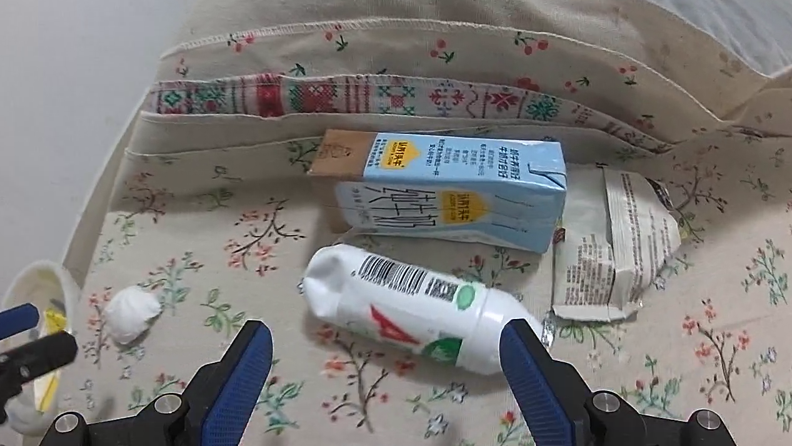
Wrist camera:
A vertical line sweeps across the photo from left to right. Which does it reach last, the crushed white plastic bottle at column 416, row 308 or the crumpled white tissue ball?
The crushed white plastic bottle
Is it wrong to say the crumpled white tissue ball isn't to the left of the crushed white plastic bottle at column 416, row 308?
Yes
